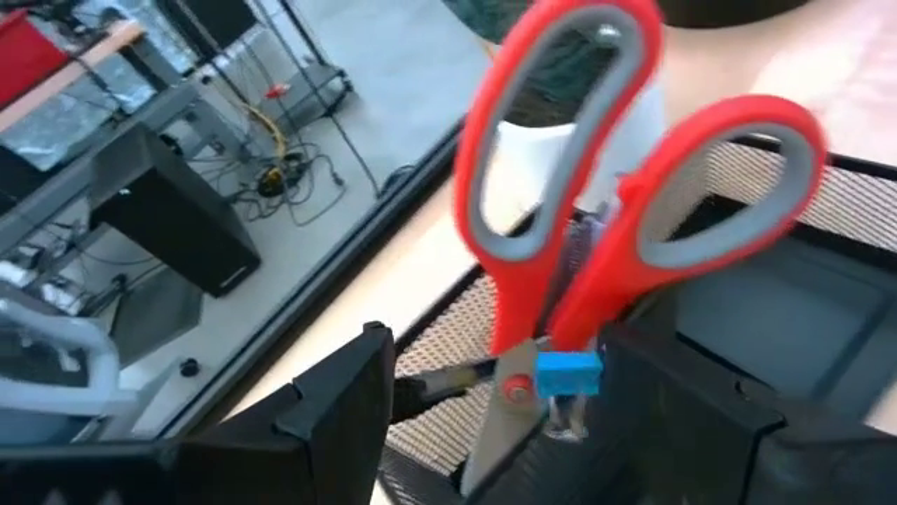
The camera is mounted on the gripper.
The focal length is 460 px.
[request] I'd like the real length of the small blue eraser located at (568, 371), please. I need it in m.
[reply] About 0.015 meters.
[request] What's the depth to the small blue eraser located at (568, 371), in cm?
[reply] About 10.3 centimeters.
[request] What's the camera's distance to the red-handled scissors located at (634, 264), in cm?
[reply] About 11.5 centimeters.
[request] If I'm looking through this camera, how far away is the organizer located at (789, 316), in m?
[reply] About 0.199 meters.
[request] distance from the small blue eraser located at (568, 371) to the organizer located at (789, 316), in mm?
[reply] About 156 millimeters.
